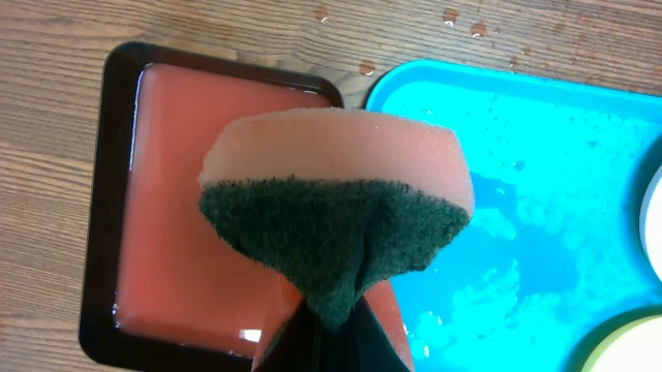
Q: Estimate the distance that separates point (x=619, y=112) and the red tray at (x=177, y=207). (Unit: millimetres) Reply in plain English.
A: That's roughly 398 mm.
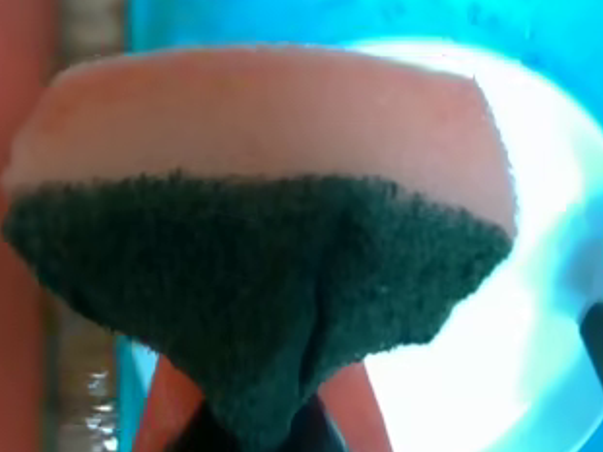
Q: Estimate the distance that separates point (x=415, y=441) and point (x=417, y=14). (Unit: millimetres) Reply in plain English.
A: That's roughly 169 mm.
